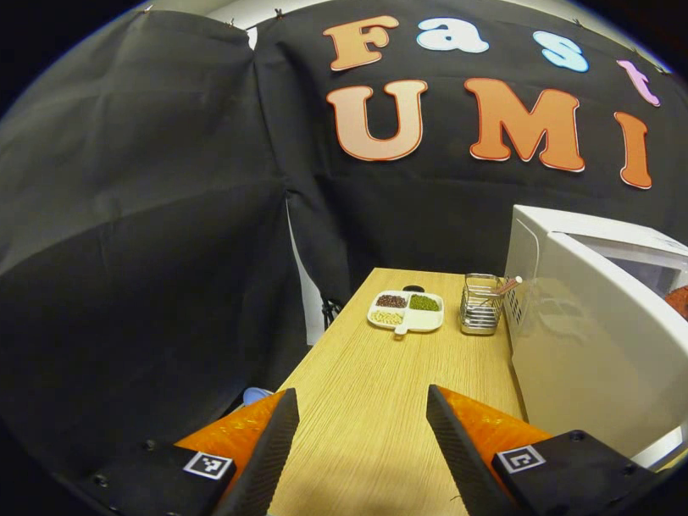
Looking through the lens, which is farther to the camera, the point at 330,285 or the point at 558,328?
the point at 330,285

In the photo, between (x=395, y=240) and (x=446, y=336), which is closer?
(x=446, y=336)

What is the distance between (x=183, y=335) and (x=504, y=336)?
726 millimetres

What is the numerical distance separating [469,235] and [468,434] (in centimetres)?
78.1

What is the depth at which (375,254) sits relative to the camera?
3.062 feet

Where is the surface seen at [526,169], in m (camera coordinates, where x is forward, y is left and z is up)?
(0.608, -0.514, 0.299)

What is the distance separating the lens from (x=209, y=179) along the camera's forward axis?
621mm

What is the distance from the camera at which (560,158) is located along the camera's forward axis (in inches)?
21.37

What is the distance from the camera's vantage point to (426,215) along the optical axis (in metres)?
0.800

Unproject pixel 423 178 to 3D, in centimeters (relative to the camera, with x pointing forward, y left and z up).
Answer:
(75.1, -23.2, 27.2)

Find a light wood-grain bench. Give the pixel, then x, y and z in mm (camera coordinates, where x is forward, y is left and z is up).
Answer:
(396, 374), at (373, -79, -202)

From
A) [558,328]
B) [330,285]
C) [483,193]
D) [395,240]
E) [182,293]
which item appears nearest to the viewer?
[558,328]

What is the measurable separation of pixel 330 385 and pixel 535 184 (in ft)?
2.561

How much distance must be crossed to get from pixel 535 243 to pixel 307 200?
0.772 metres

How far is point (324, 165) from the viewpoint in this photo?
87.8 cm

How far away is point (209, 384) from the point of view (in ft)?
2.094

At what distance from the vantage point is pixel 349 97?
71.2 centimetres

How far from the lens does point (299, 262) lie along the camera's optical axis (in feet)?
3.461

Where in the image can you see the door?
(599, 349)
